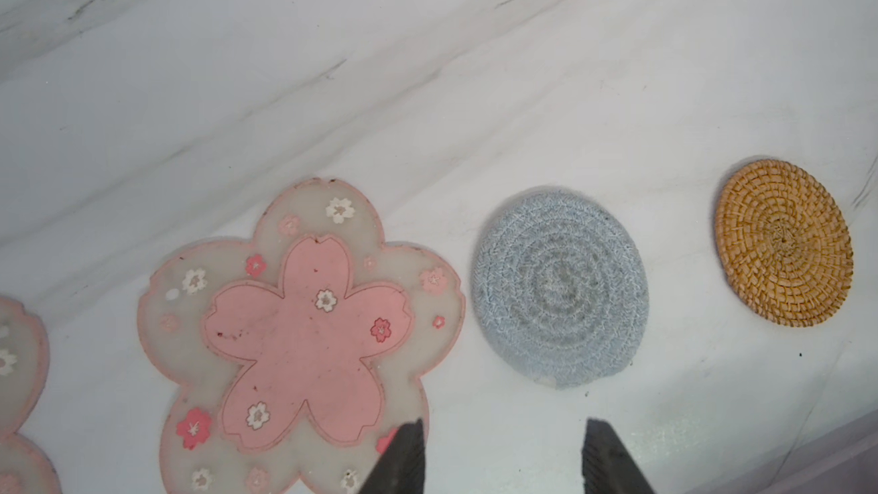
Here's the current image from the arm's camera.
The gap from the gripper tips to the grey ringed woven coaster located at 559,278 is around 17.0 centimetres.
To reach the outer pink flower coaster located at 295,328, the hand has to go left.
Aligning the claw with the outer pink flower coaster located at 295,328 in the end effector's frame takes 10.7 centimetres to the left and 7.2 centimetres down.
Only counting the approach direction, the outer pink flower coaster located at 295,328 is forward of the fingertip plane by 11.3 centimetres.
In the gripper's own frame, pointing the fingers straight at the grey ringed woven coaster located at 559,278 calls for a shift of 3.1 centimetres to the right and 7.2 centimetres down.
